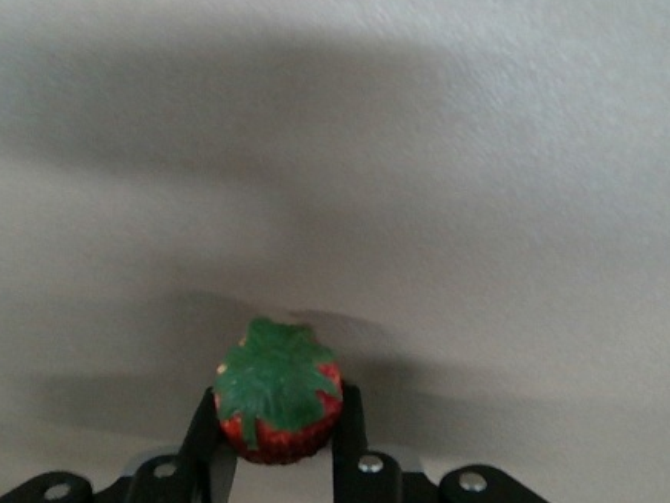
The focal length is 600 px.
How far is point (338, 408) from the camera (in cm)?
13.8
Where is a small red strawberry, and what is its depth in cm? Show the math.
Location: (277, 386)
Edge pixels: (278, 323), (278, 463)
Apparent size = 463 - 323 = 140 px
Actual size ≈ 3.2 cm
Distance = focal length · actual size / apparent size = 600 · 3.2 / 140 = 13.7 cm
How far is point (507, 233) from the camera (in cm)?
14.4
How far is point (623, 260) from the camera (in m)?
0.144
